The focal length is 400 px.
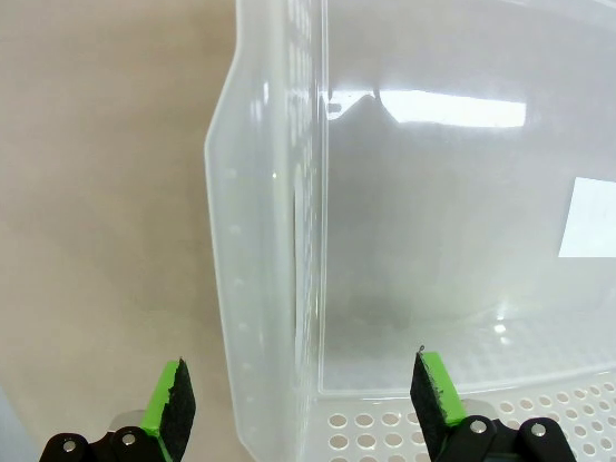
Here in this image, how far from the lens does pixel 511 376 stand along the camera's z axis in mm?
179

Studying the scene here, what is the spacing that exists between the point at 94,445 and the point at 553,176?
0.18 metres

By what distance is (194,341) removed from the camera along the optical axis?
0.17 m

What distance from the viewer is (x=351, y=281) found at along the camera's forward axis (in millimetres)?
159

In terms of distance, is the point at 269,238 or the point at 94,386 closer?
the point at 269,238

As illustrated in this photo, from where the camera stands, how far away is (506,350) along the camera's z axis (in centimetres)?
17.2

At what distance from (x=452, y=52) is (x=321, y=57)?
0.151ft

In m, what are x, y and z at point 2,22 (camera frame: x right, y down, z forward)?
(-0.125, -0.089, 0.116)

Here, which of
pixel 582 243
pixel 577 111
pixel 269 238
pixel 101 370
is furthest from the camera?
pixel 101 370

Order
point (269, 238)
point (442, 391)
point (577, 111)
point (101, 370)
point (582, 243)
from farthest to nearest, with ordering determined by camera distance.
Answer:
point (101, 370), point (582, 243), point (577, 111), point (442, 391), point (269, 238)

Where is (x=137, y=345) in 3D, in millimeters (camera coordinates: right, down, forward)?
(-80, 54, 173)

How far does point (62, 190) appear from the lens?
0.14 meters

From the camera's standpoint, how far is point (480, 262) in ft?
0.51

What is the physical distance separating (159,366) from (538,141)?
7.62 inches

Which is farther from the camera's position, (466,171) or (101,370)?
(101,370)

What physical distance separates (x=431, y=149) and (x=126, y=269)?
0.13m

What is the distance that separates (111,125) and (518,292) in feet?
0.59

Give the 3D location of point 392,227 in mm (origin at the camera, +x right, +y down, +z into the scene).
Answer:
(32, -1, 150)

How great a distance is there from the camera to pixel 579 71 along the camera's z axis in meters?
0.12

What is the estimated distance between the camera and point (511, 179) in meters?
0.14

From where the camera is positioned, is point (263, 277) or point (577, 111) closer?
point (263, 277)

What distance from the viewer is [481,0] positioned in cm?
11.7

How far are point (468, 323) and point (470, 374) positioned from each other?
32 mm
